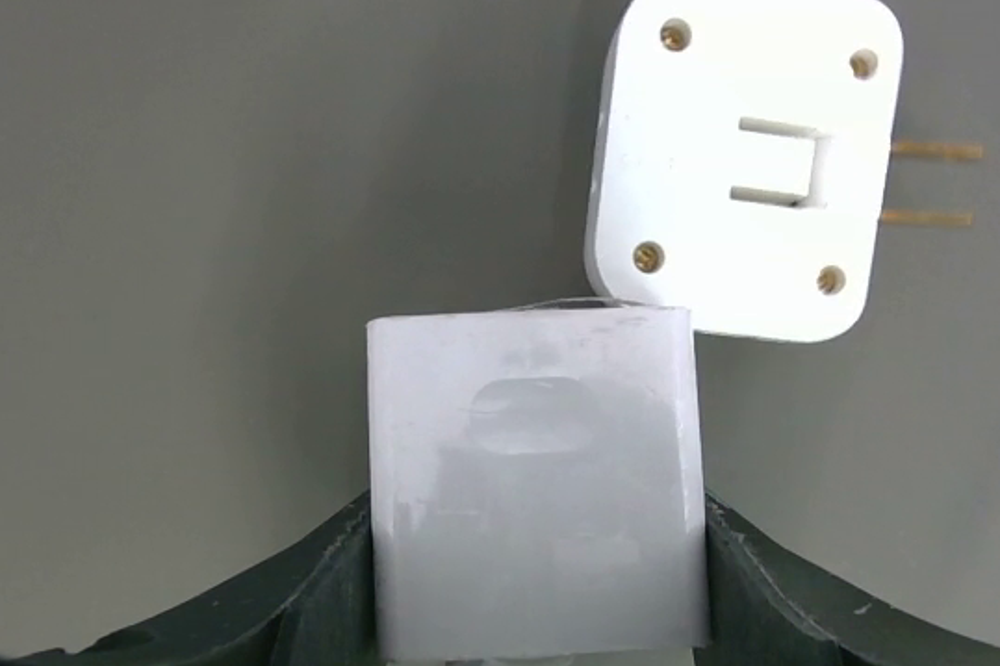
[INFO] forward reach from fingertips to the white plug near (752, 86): 46 millimeters
